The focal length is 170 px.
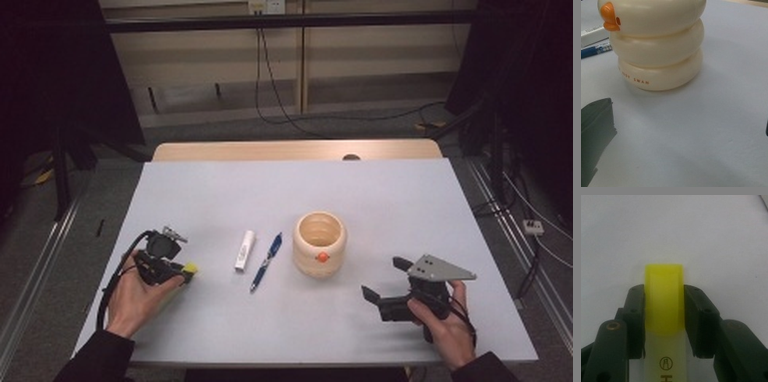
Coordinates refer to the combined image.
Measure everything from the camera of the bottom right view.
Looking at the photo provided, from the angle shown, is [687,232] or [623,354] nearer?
[623,354]

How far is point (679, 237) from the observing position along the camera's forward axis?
0.121m

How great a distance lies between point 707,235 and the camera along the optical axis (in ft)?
0.408

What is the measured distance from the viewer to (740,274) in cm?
12.4

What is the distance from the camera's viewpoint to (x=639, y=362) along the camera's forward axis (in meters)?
0.098

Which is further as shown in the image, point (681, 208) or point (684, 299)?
point (681, 208)

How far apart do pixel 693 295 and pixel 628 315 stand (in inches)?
1.32

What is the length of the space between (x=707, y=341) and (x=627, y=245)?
8.1 centimetres

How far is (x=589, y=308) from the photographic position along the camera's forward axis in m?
0.106

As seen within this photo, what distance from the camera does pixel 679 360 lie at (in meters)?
0.083

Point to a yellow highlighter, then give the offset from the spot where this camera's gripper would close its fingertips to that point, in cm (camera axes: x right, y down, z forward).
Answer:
[663, 308], offset (0.2, 0.3, -2.9)

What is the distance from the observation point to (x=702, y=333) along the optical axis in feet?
0.245

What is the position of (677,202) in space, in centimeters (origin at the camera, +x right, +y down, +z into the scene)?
(0.2, -6.3, 12.4)

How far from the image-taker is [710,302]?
81 mm

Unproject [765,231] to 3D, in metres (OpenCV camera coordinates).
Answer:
(0.064, -0.040, 0.131)

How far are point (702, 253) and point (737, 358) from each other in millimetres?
81

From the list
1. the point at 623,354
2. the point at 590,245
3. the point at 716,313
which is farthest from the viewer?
the point at 590,245

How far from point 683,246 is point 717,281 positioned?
0.033 m
